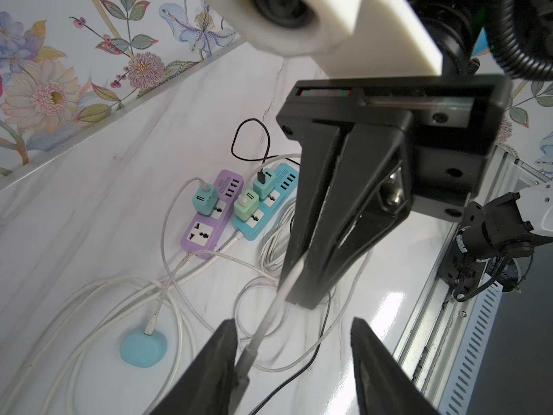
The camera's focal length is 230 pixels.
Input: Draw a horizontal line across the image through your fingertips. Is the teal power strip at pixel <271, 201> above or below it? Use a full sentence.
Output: The teal power strip at pixel <271, 201> appears above the fingertips in the image.
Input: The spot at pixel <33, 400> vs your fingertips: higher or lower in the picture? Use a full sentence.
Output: In the picture, the spot at pixel <33, 400> appears lower than the fingertips.
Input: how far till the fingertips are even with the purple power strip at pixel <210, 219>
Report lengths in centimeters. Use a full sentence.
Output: Ignoring sideways offset, the purple power strip at pixel <210, 219> is ahead of the fingertips along the gripper's axis by 29.4 centimeters.
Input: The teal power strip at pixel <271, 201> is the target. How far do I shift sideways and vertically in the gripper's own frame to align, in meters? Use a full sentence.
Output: The in-plane displacement from the gripper axis to the teal power strip at pixel <271, 201> amounts to 0.044 meters left and 0.109 meters down.
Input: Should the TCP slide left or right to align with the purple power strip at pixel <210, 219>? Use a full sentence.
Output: The lateral correction needed for the purple power strip at pixel <210, 219> is to the left.
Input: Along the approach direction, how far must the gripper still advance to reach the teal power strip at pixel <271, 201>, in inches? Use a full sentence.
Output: Depth-wise, along the approach, the teal power strip at pixel <271, 201> lies in front of the fingers by 13.1 inches.
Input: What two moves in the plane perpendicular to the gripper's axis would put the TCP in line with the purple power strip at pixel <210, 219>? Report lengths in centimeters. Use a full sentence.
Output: To line the gripper up with the purple power strip at pixel <210, 219> in its own frame, it should move 15.0 centimeters left and 12.3 centimeters down.
